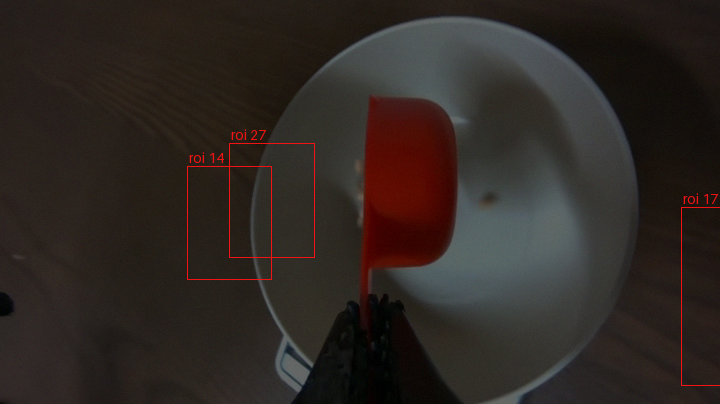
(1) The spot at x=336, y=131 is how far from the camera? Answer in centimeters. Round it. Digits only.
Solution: 22
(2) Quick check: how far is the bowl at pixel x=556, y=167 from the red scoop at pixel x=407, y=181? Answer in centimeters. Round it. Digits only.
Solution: 11
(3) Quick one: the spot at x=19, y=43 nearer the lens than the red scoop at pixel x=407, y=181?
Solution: no
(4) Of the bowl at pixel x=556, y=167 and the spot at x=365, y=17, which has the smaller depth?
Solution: bowl at pixel x=556, y=167
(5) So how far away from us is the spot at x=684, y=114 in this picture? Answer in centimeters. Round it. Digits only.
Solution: 21
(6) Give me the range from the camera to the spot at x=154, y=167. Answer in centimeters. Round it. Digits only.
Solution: 42
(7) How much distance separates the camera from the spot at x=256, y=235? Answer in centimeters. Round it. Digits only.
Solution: 20
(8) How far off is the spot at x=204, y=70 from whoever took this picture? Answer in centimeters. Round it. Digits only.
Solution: 41
